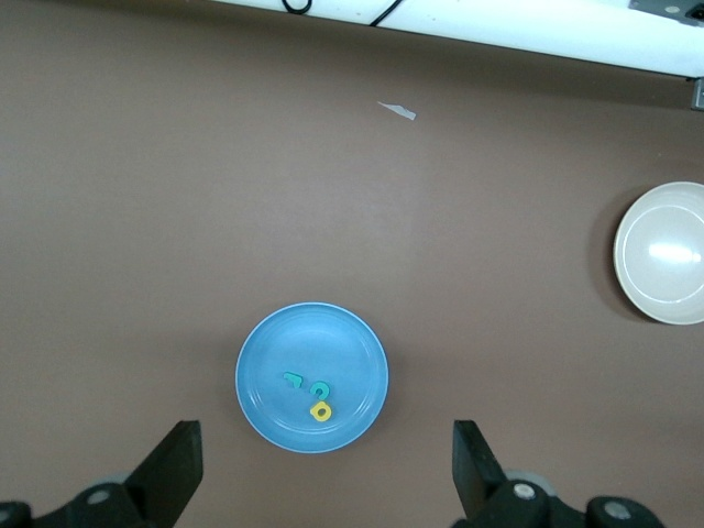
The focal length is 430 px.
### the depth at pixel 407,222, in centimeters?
It's 58.4 centimeters away.

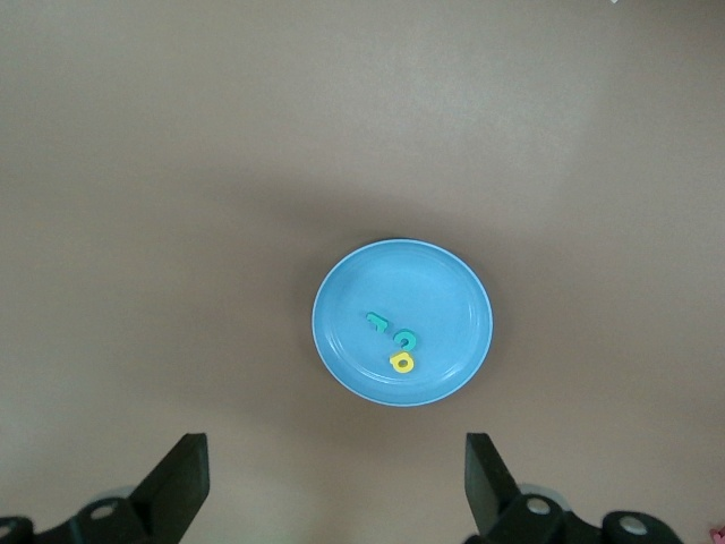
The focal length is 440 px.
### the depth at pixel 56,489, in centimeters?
It's 63.3 centimeters away.

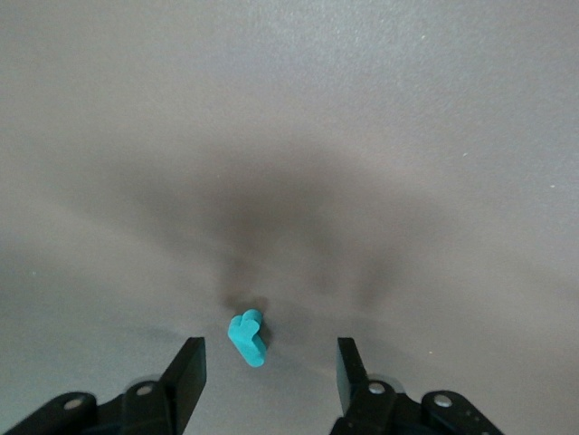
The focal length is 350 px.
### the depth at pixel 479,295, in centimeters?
It's 16.1 centimeters away.

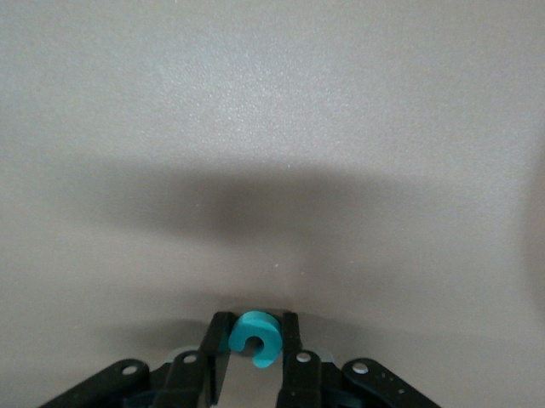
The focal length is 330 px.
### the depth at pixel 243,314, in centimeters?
It's 15.6 centimeters away.

